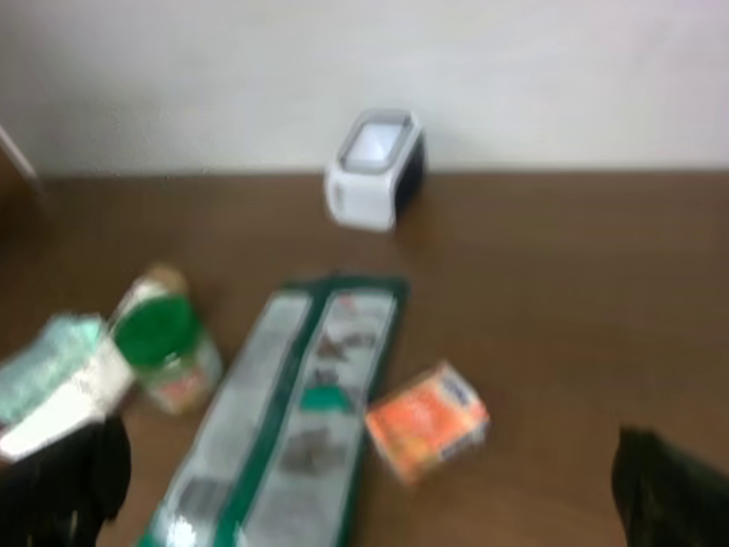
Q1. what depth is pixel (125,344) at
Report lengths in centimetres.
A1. 38.1

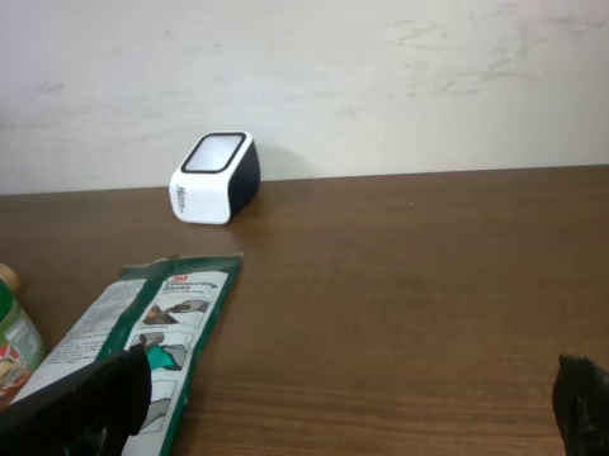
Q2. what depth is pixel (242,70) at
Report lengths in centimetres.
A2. 58.4

